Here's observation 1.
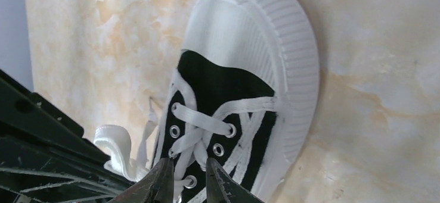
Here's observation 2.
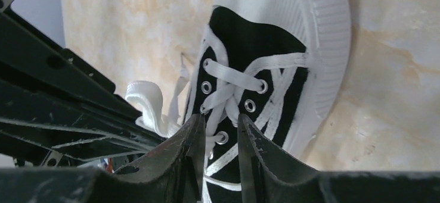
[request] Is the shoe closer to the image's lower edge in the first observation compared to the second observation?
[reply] Yes
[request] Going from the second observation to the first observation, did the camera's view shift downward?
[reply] No
